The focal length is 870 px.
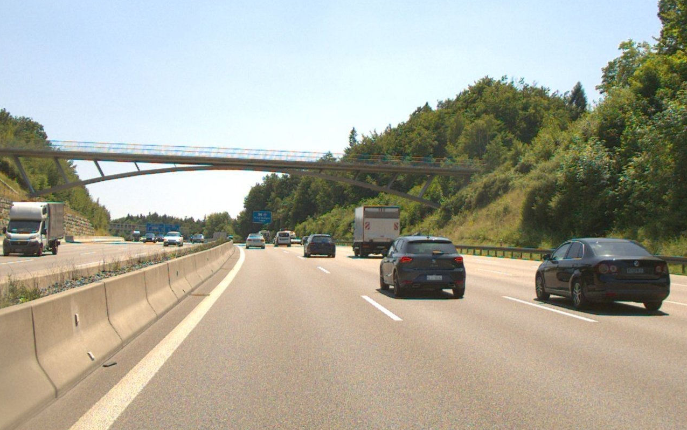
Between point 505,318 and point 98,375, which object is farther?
point 505,318

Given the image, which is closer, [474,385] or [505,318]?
[474,385]

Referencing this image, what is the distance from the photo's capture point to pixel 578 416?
7.43m

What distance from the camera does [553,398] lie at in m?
8.16

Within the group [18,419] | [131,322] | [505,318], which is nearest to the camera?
[18,419]

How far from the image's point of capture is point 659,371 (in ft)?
32.4

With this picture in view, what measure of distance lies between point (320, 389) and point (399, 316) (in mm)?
7495

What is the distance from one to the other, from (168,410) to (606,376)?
191 inches

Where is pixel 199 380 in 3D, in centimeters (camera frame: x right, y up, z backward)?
(-149, -162, -888)

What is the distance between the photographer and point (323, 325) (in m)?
14.5

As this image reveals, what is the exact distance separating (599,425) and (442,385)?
1954 millimetres

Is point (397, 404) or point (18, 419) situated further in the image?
point (397, 404)

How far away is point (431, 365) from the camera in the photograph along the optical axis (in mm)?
10110

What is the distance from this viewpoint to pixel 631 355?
11201 millimetres

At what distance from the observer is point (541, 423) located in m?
7.12

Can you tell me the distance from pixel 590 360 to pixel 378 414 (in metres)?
4.41

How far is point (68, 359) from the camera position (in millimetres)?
8527

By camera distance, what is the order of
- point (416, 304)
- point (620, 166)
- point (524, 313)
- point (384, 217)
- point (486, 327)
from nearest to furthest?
point (486, 327)
point (524, 313)
point (416, 304)
point (384, 217)
point (620, 166)

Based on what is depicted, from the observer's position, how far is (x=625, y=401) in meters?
8.11

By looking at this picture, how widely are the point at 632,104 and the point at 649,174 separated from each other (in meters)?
11.6

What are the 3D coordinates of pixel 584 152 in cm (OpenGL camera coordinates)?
(1730, 428, -6336)

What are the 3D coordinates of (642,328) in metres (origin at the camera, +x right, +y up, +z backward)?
(4.88, -1.77, -14.45)

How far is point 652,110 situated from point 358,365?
196ft
